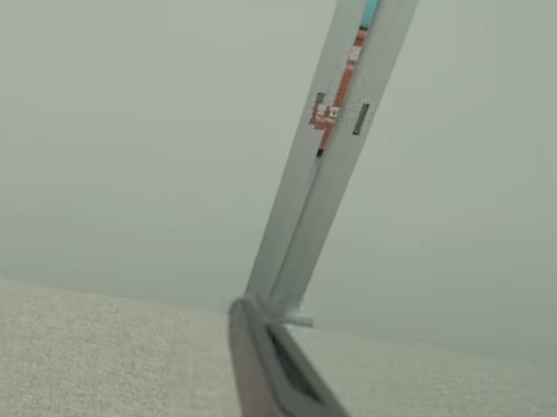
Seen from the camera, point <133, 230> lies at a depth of 0.74 m.
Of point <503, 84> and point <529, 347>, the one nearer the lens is point <503, 84>.
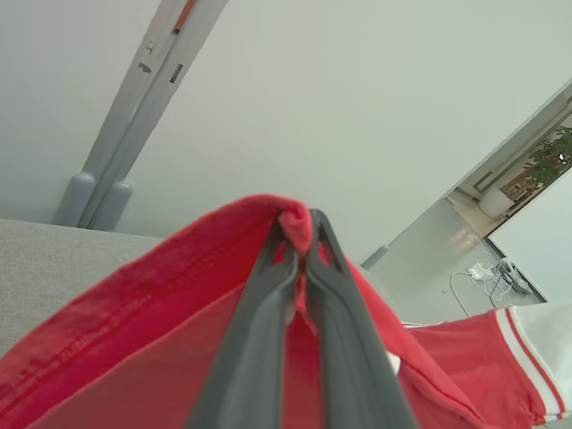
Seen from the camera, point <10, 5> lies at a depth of 0.41 m.
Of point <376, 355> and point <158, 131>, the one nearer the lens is point <376, 355>.
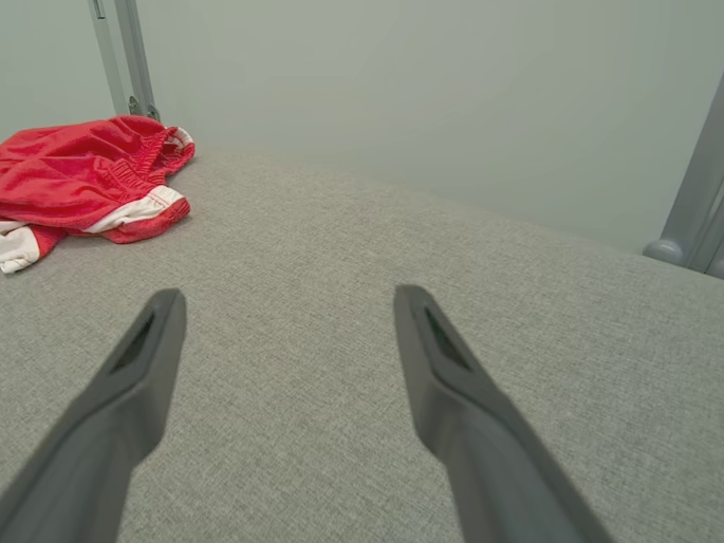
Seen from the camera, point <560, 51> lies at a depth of 0.62 m.
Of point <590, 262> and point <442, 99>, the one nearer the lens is point <590, 262>.
